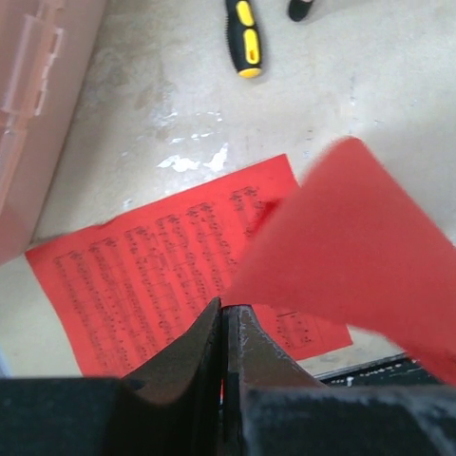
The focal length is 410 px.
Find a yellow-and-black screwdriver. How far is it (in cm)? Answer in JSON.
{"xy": [241, 26], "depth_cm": 35.4}
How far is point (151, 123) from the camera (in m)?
0.408
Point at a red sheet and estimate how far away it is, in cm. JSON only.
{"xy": [132, 275], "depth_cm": 44.1}
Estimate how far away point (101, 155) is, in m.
0.420
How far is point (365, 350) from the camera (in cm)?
42.7
